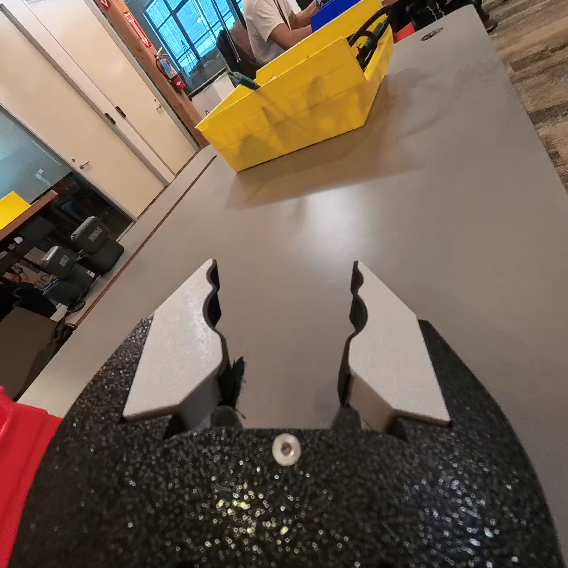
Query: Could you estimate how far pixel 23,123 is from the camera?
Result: 276.8 cm
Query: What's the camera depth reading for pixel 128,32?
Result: 260.4 cm
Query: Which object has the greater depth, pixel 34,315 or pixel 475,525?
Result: pixel 34,315
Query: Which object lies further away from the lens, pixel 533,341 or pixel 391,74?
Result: pixel 391,74
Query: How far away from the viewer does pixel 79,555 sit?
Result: 3.7 cm
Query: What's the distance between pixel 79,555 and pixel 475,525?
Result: 6.4 cm
